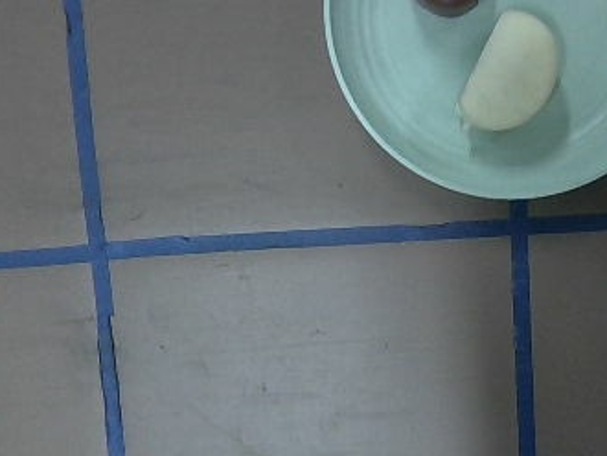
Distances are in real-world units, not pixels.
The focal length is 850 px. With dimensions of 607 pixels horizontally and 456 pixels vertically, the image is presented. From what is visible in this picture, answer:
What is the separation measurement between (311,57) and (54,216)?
0.172 meters

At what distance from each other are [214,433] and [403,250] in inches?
6.10

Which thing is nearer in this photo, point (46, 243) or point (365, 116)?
point (365, 116)

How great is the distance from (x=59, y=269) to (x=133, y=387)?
0.262 feet

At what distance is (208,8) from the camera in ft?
1.591

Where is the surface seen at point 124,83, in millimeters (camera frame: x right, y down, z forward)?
(-99, -80, 494)

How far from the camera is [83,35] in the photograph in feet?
1.623

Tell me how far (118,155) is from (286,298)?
0.124 meters

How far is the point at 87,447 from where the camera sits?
51.4 cm

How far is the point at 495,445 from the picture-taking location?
485 millimetres

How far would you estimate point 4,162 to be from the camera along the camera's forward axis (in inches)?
19.91

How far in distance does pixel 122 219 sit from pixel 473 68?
0.215 metres

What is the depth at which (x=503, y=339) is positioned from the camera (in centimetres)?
48.0

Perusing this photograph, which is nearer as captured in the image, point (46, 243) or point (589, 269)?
point (589, 269)

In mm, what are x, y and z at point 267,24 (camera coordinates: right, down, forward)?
(-19, -113, 482)

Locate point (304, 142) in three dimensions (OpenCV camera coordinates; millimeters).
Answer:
(1, -48, 485)

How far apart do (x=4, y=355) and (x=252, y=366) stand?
145 millimetres

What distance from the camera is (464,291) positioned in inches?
18.91

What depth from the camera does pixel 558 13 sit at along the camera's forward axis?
0.459m

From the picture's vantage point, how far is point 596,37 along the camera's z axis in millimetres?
457
